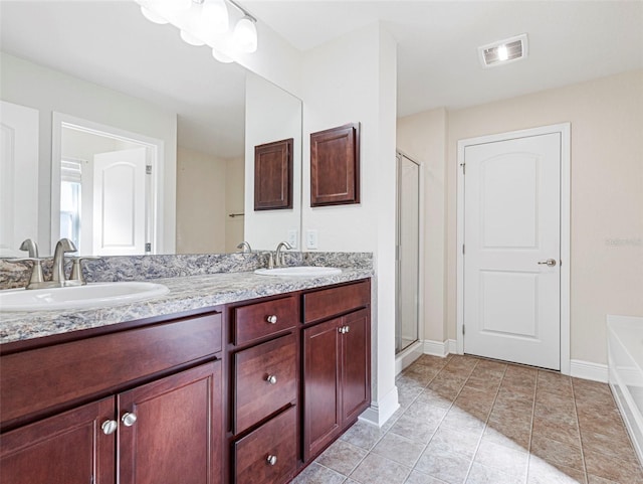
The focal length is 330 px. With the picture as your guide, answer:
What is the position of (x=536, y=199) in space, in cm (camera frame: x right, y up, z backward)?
(176, 35, -274)

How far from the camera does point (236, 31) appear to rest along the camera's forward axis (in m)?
1.72

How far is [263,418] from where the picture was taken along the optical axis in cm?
119

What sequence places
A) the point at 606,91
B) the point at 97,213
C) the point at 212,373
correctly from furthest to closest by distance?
the point at 606,91, the point at 97,213, the point at 212,373

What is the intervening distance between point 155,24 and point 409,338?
9.04 feet

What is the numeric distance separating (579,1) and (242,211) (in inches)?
83.3

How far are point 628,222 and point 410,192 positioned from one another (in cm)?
156

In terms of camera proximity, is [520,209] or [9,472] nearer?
[9,472]

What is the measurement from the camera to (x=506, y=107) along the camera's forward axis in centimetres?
291

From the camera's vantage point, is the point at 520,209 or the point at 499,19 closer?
the point at 499,19

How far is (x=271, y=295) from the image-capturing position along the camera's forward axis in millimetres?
1227

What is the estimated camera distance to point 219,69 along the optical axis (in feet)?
5.75

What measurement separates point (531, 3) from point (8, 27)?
7.62ft

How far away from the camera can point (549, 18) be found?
1896 mm

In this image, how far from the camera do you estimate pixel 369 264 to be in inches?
75.2

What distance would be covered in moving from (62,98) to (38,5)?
11.7 inches

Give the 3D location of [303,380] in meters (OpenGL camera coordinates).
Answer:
(-0.07, -0.57, -1.38)

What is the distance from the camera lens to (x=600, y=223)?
2494mm

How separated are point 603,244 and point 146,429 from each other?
121 inches

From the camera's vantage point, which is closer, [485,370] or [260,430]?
[260,430]

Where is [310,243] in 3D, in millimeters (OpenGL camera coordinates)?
(-69, -7, -2162)

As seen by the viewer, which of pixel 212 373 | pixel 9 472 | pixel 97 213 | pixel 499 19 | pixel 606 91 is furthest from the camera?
pixel 606 91

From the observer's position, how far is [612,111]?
2.47 m
